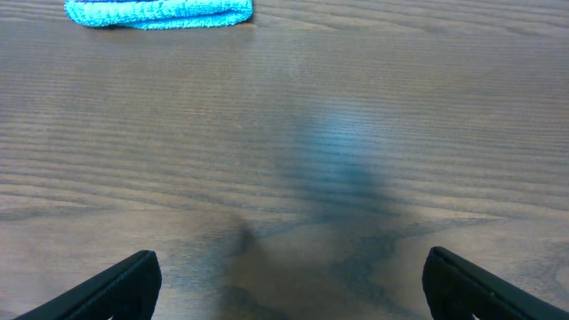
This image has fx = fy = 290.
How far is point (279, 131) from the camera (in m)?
0.214
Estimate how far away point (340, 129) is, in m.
0.215
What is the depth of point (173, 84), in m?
0.235
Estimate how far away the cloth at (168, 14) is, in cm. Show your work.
Physical span ≈ 15.9 cm
Opposite edges: (68, 14), (251, 14)
Apparent span = 251 − 68 = 183 px
Distance from the camera = focal length × physical span ÷ apparent span = 290 × 15.9 ÷ 183 = 25.2 cm
